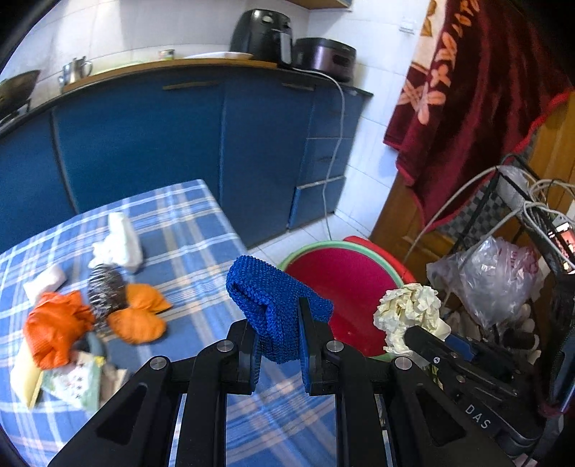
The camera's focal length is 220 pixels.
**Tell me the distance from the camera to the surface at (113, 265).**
approx. 21.2 centimetres

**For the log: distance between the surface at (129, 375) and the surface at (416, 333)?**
approx. 24.9 centimetres

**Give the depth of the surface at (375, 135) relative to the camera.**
approx. 95.9 centimetres

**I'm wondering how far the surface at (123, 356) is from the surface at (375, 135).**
approx. 121.9 centimetres

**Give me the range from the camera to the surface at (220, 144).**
approx. 60.0 centimetres

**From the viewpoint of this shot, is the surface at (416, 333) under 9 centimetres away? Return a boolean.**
false

